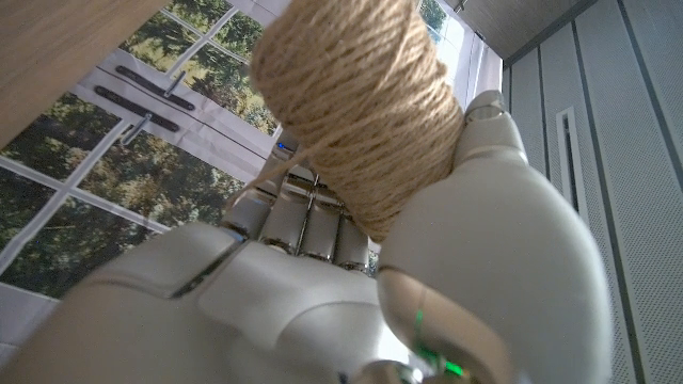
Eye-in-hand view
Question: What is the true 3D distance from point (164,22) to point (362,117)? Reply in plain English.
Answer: Approximately 57.9 cm.

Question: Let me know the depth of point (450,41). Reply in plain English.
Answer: Maybe 84.2 cm.

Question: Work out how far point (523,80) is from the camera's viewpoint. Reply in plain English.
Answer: It's roughly 172.9 cm from the lens.

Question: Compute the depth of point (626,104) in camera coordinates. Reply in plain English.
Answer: I'd say 113.2 cm.

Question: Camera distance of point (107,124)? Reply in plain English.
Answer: Looks like 36.1 cm.

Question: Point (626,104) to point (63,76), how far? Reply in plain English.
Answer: ~193.6 cm

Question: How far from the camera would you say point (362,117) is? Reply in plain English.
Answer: The depth is 7.6 cm.

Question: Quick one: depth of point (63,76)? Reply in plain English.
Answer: 33.9 cm or so.

